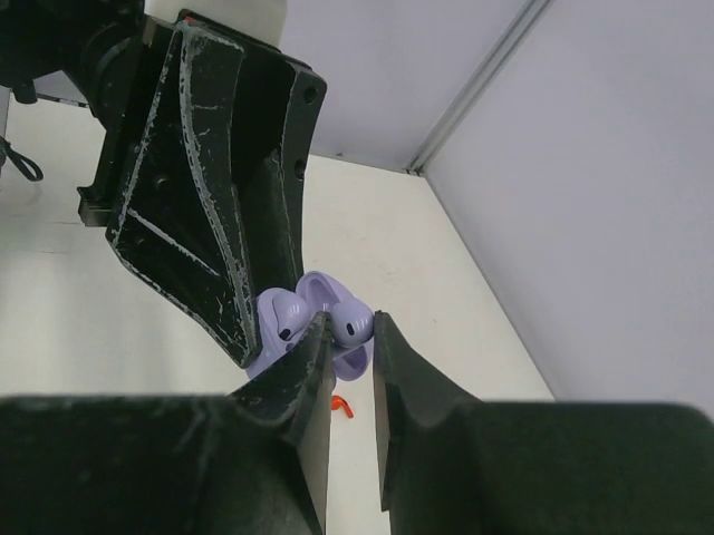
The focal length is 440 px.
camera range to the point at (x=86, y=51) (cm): 20.3
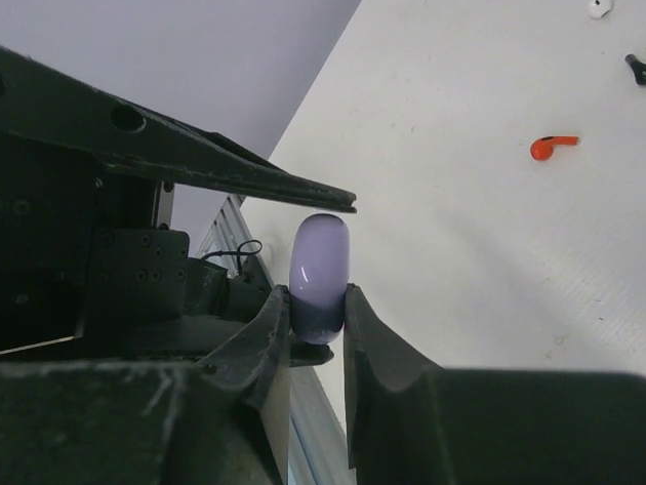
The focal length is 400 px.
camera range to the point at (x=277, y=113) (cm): 75.4
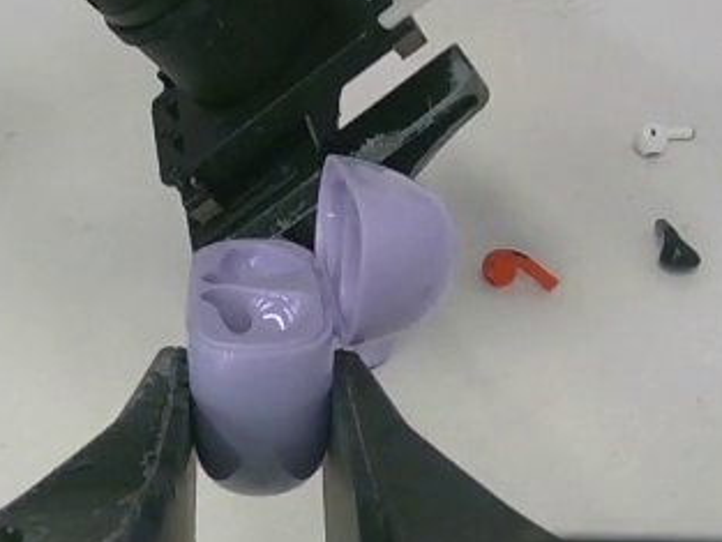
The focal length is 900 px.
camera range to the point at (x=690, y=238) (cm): 41.9
